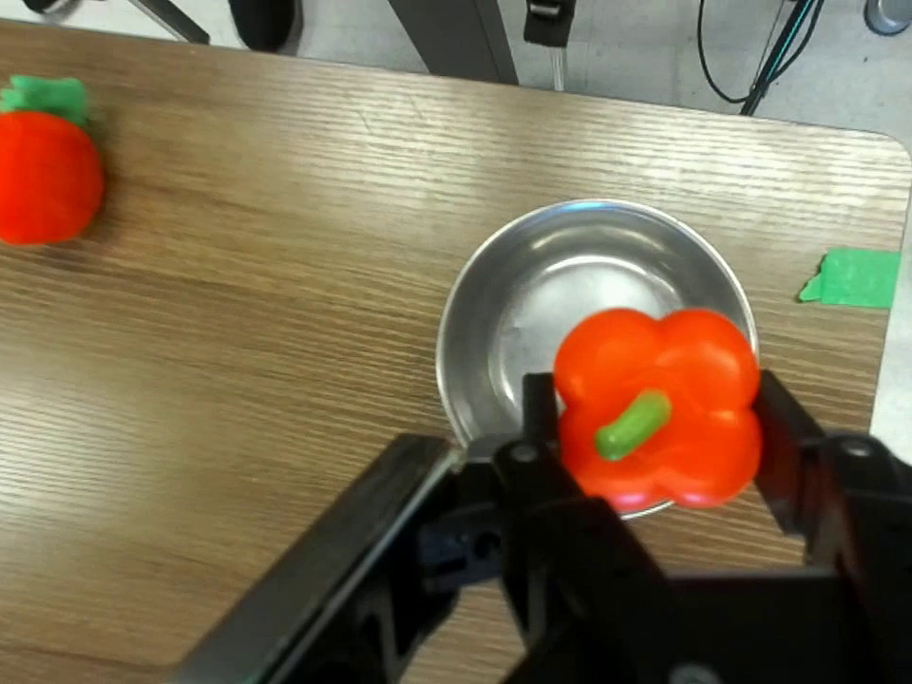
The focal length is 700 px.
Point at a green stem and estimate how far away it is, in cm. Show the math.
Location: (633, 425)
Endpoints: (599, 455), (667, 396)
Apparent size = √((667 - 599)² + (455 - 396)²) = 90 px
Real size ≈ 2.1 cm
Distance from the camera = focal length · real size / apparent size = 700 · 2.1 / 90 = 16.3 cm
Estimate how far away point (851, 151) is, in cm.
29.6
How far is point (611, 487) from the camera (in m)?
0.156
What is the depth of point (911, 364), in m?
1.060
